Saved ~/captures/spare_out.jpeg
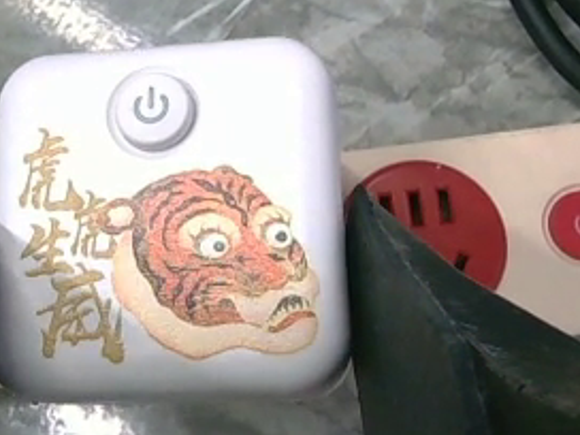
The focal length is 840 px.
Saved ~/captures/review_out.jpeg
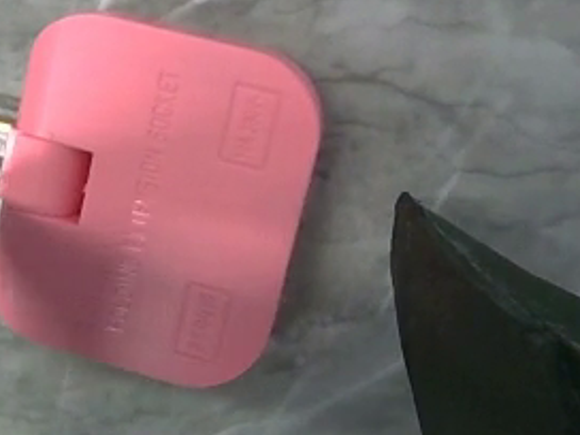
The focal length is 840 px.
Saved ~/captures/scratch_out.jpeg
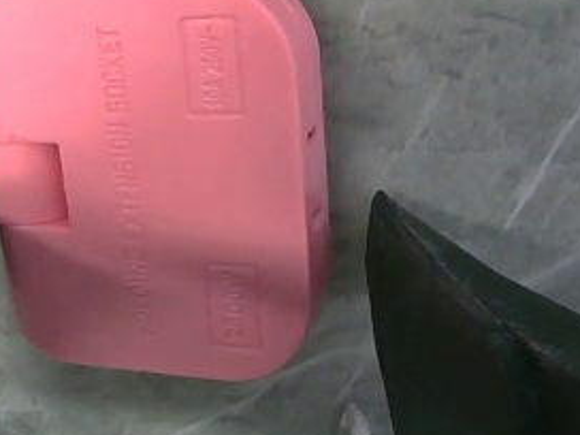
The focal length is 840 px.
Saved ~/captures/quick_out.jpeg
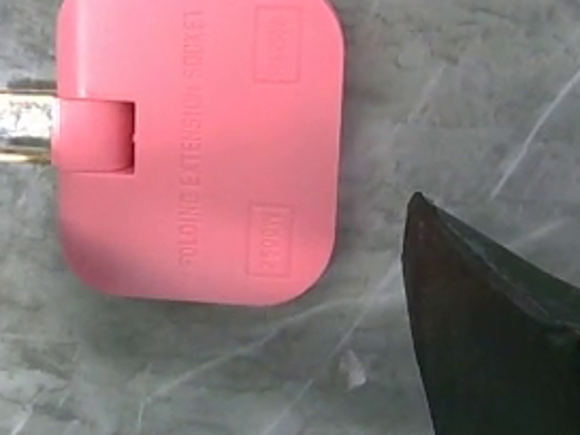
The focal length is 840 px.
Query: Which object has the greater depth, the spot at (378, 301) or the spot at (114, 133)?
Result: The spot at (378, 301)
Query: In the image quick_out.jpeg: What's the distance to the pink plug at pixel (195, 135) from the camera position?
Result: 16.0cm
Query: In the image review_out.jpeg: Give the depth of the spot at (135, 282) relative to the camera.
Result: 15.6cm
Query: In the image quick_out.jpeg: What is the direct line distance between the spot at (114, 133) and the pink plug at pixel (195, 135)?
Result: 1.6cm
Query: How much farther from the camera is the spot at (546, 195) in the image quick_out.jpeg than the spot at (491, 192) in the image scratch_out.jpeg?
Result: 2.5cm
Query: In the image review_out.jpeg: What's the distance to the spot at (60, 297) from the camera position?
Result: 15.8cm
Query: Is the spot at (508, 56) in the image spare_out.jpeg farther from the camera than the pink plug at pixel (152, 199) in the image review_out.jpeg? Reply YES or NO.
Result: YES
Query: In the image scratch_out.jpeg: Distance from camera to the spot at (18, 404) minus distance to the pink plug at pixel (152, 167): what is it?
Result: 3.7cm
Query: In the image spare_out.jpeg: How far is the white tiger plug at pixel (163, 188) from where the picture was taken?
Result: 12.6cm
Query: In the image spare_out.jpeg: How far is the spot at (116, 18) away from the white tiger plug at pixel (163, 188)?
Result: 12.2cm
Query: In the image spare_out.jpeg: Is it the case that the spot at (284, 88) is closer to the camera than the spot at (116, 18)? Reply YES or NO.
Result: YES
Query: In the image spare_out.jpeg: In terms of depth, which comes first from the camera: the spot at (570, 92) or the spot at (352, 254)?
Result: The spot at (352, 254)
